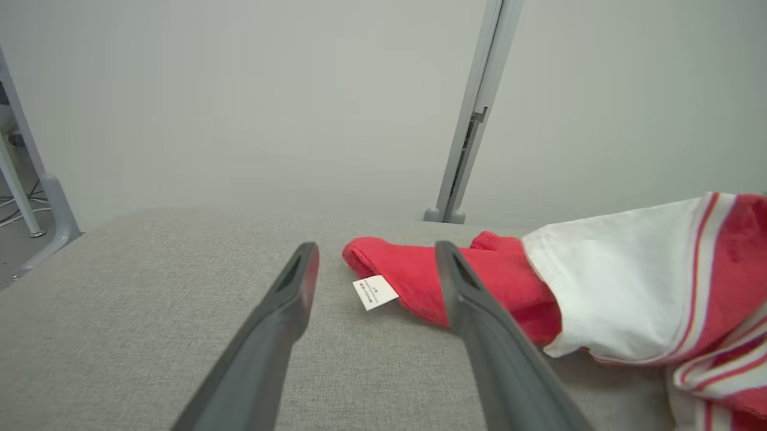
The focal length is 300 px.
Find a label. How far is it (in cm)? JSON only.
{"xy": [374, 292], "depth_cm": 24.2}
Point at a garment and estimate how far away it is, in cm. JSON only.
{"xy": [618, 288], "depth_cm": 19.4}
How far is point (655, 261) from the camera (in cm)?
19.2
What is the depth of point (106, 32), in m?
0.54
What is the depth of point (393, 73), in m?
0.62
